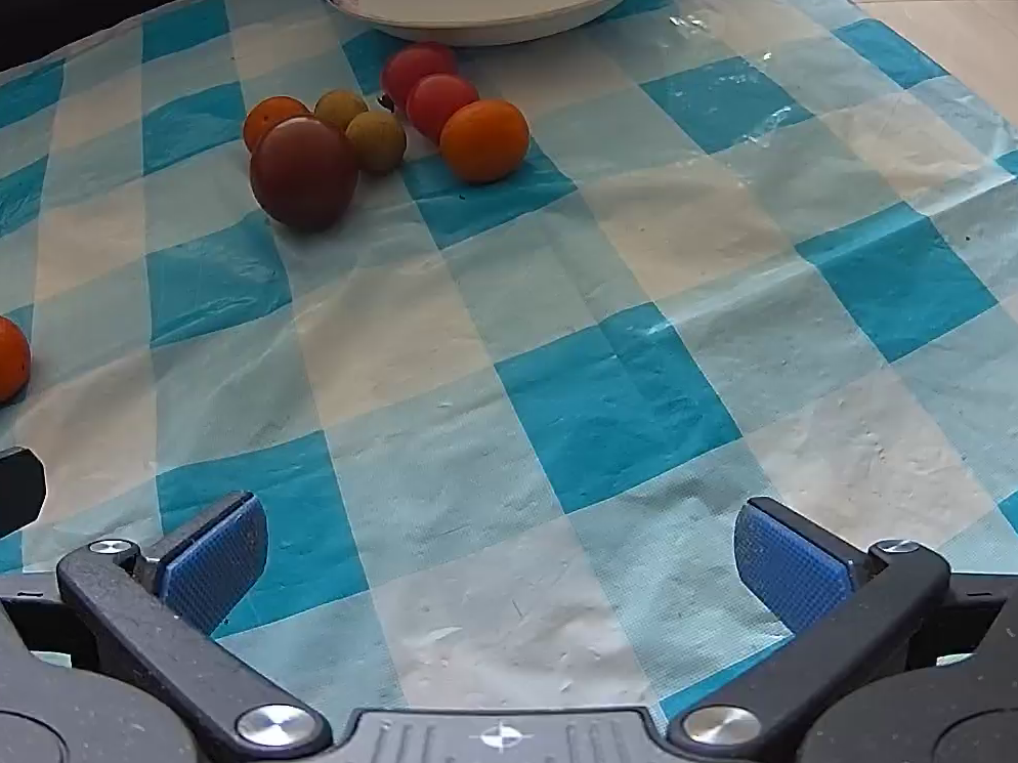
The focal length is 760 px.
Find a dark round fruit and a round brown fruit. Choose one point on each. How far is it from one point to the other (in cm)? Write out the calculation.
Dark round fruit: at (305, 171), depth ~ 26.1 cm
Round brown fruit: at (374, 134), depth ~ 29.1 cm
Gap across the image ~ 2.8 cm
Depth gap = 29.1 - 26.1 = 3.0 cm
Straight-line distance = sqrt(gap across the image**2 + depth gap**2) = sqrt(2.8**2 + 3.0**2) = 4.1 cm
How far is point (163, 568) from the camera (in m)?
0.089
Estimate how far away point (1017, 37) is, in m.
0.854
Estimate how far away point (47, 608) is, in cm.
7.4
